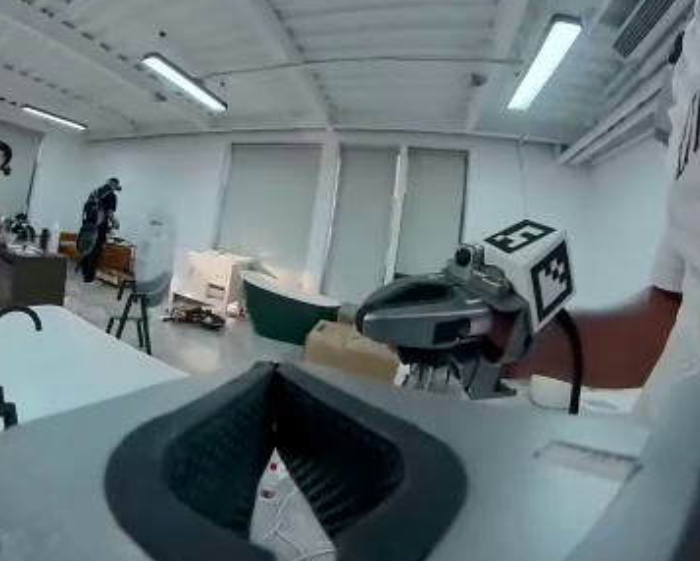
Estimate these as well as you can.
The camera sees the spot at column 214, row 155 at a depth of 13.2 feet.
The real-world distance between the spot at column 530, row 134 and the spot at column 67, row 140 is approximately 26.4 feet.
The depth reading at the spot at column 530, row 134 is 10.6 feet.
